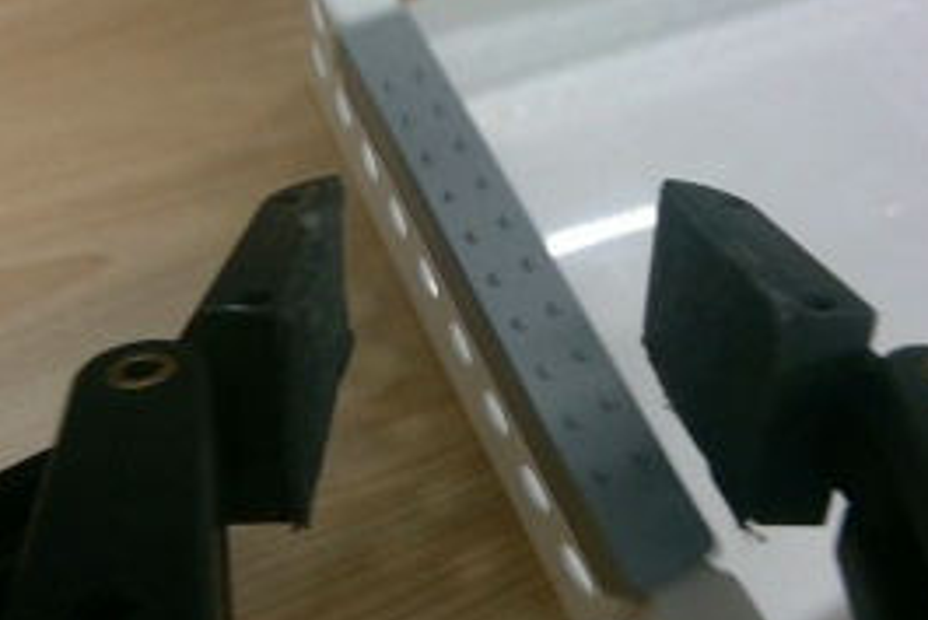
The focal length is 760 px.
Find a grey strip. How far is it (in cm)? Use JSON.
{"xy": [628, 509], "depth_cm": 7.3}
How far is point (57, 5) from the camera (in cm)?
20.6
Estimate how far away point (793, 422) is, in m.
0.075
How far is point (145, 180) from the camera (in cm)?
18.3
